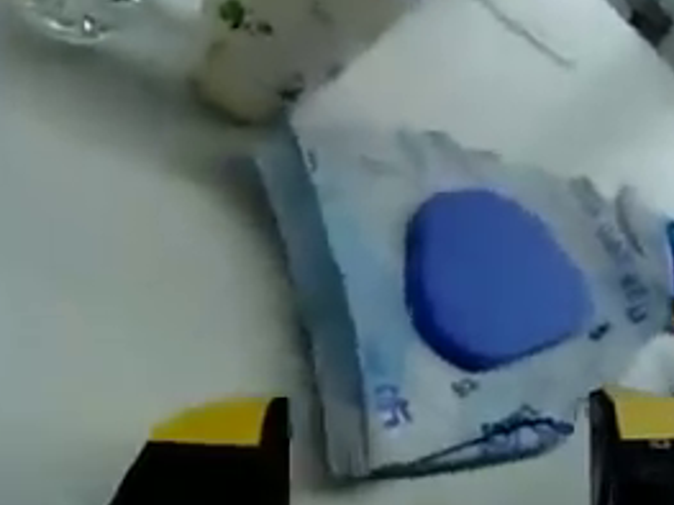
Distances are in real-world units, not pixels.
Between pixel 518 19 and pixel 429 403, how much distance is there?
42.5 centimetres

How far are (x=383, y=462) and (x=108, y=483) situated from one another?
0.065 meters

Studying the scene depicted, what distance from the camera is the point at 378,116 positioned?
0.230 meters

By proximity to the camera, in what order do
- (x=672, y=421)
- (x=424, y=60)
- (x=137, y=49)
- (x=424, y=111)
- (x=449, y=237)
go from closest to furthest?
(x=672, y=421) → (x=137, y=49) → (x=449, y=237) → (x=424, y=111) → (x=424, y=60)

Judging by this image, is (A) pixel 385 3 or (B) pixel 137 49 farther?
(B) pixel 137 49

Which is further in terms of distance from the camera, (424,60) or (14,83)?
(424,60)

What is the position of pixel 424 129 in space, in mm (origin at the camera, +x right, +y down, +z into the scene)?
(41, -57, 248)

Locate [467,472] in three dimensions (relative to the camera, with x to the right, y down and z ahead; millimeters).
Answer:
(39, 71, 160)

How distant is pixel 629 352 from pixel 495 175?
0.358 ft

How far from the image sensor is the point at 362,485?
13.9 centimetres

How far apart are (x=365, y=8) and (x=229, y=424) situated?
109 millimetres

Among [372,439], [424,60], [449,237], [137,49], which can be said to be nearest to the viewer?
[372,439]

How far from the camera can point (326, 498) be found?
132 millimetres

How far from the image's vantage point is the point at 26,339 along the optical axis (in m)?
0.108

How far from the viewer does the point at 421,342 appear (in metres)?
0.169

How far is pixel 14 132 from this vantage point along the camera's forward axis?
12.8 cm

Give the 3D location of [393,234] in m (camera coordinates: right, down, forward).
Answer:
(0.019, -0.006, 0.185)

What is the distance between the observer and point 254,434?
0.097 m

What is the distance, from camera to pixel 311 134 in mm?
182

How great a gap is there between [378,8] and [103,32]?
0.302ft

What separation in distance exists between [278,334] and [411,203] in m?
0.076

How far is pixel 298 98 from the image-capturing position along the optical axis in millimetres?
171

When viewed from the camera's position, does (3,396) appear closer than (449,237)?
Yes
